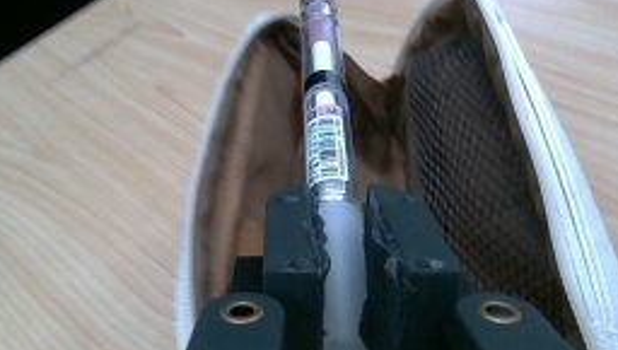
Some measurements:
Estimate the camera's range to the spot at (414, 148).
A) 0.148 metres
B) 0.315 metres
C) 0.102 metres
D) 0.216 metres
D
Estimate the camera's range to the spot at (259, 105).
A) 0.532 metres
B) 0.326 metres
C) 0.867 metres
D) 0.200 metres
D
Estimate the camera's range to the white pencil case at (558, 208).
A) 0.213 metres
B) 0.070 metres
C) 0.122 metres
C
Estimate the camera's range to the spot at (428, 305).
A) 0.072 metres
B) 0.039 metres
A
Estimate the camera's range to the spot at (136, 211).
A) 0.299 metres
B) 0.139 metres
A
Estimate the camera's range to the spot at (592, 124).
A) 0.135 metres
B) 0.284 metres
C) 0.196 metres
B
